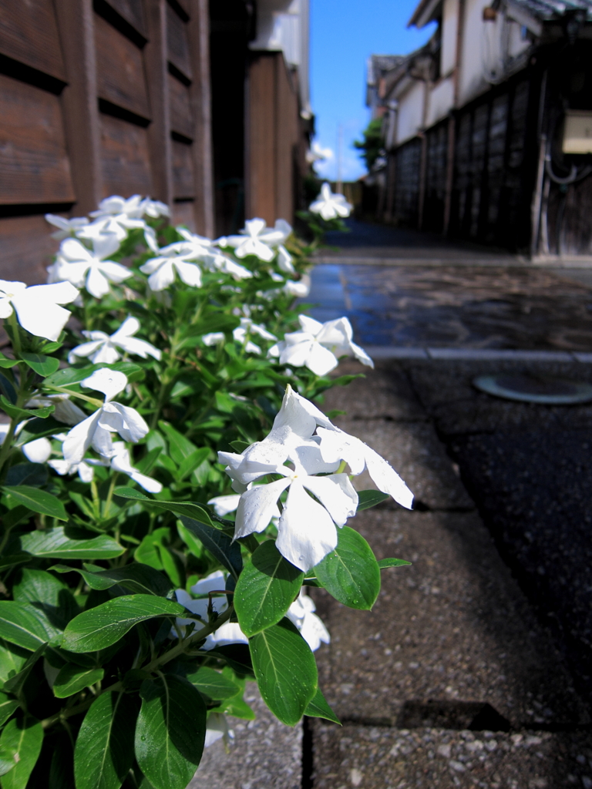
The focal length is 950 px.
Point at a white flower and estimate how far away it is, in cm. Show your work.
Pixel: (300, 479)
Opposite edges: (237, 515), (372, 451)
Size in the image = sqrt((372 - 237)^2 + (515 - 451)^2) = 149 px
Real size ≈ 4.5 cm
Depth = focal length * real size / size in the image = 950 * 4.5 / 149 = 28.7 cm
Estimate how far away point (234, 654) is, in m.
0.309
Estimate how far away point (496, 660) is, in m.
0.388
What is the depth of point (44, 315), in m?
0.307
